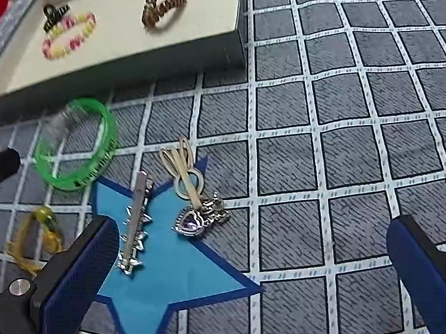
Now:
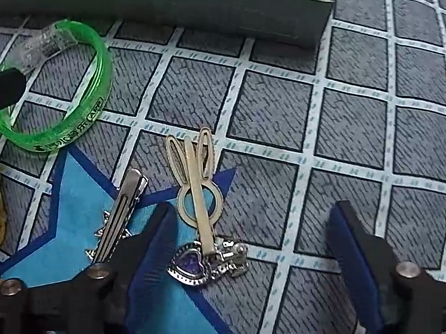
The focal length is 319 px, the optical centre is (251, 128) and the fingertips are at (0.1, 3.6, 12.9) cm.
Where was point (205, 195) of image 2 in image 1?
[191, 177]
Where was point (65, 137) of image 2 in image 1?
[93, 173]
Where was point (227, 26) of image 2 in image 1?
[182, 70]
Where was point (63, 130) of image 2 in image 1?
[90, 166]
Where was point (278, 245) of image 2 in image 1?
[246, 194]
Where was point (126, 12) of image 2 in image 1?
[115, 83]
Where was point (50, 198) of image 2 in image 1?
[91, 214]
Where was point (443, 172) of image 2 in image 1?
[361, 111]
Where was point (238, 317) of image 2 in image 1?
[231, 252]
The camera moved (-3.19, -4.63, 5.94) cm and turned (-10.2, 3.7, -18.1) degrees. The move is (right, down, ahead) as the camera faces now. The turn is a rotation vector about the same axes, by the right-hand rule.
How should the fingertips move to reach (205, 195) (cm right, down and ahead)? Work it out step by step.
Same point in image 1: (191, 177)
Lens distortion: small
With the camera's turn undone = (191, 177) rotated by (10.2, -3.7, 18.1) degrees = (167, 97)
Shift in y = 97 - 195 = -98 px
Pixels from centre = 97 - 128 = -31 px
Depth = (focal length * move down - pixels from centre * move ahead) / shift = (319 * (-4.63) - (-31) * 5.94) / (-98) = (-1476.97 - (-184.14)) / (-98) = -1292.83 / (-98) = 13.2 cm
Right of the camera = (x - centre x) * depth / focal length = (205 - 251) * 13.2 / 319 = -1.9 cm
Down from the camera = (y - centre y) * depth / focal length = (195 - 128) * 13.2 / 319 = 2.8 cm
Offset = (right, down, depth) - fingertips = (-1.9, 2.8, 13.2) - (0.1, 3.6, 12.9) = (-2.0, -0.8, 0.3) cm
If I closed now, would that point be between the fingertips? maybe
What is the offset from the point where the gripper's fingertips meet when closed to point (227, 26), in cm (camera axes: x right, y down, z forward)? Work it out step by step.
Same point in image 1: (182, 70)
Lens distortion: small
With the camera's turn undone = (182, 70) rotated by (10.2, -3.7, 18.1) degrees = (188, -16)
Shift in y = -16 - 26 = -42 px
Pixels from centre = -16 - 128 = -144 px
Depth = (focal length * move down - pixels from centre * move ahead) / shift = (319 * (-4.63) - (-144) * 5.94) / (-42) = (-1476.97 - (-855.36)) / (-42) = -621.61 / (-42) = 14.8 cm
Right of the camera ~ -1.2 cm
Down from the camera ~ -5.0 cm
Offset = (right, down, depth) - fingertips = (-1.2, -5.0, 14.8) - (0.1, 3.6, 12.9) = (-1.3, -8.6, 1.9) cm
If I closed now, would that point be between the fingertips? no
